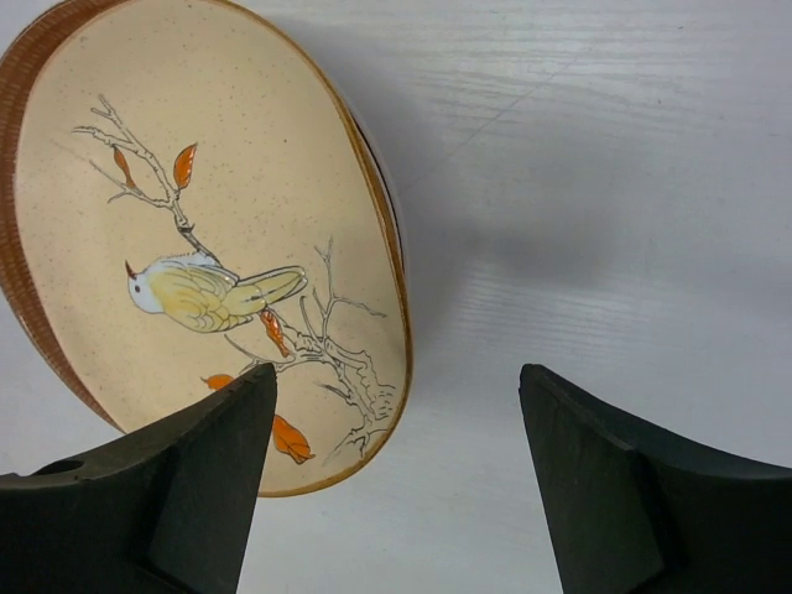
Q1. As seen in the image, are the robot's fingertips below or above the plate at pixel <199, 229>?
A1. below

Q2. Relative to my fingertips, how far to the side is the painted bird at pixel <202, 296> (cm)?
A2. left by 8.7

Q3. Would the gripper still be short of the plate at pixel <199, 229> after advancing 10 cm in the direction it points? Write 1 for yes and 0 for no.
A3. 0

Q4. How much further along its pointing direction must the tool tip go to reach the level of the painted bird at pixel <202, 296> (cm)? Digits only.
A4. 6.5

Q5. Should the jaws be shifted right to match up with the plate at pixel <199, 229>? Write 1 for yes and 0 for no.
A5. 0

